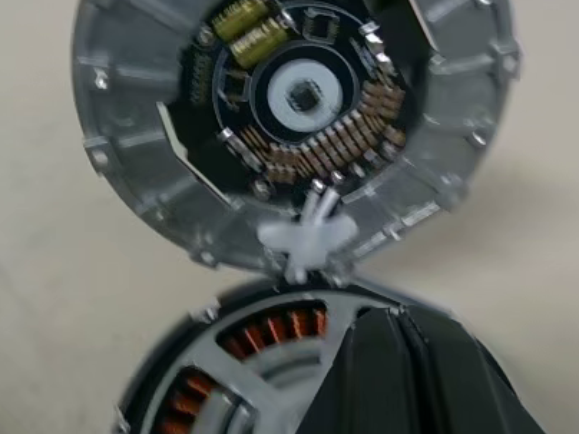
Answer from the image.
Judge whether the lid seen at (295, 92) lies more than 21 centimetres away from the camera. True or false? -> False.
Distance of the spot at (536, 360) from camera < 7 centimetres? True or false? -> False.
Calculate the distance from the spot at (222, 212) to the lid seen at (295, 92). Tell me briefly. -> ~3.3 centimetres
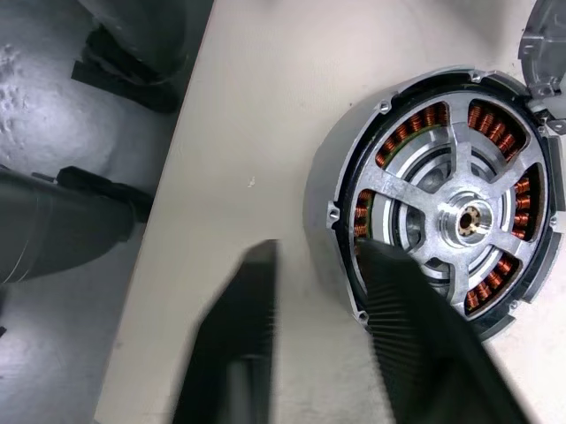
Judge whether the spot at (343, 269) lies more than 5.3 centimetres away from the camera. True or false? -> True.
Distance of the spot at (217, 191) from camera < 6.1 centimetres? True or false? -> False.
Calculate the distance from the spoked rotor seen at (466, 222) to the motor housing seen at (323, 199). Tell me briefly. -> ~4.9 centimetres
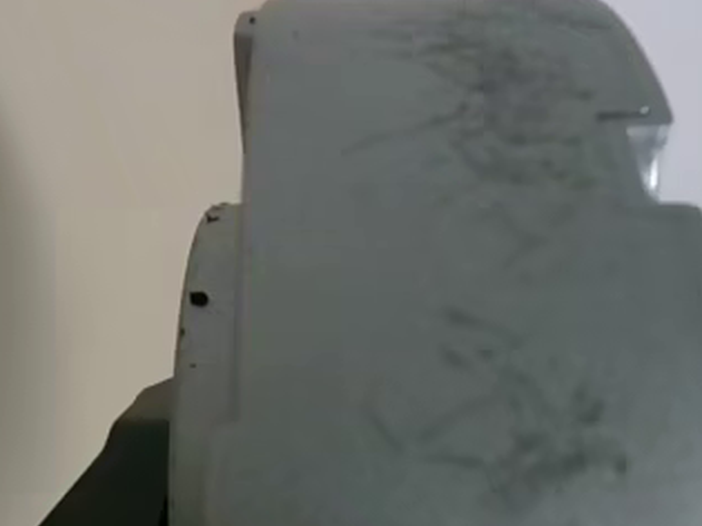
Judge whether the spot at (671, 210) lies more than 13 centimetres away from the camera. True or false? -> False.
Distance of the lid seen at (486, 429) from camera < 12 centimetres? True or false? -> True.
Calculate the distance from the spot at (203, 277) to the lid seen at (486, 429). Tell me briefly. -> ~2.5 centimetres
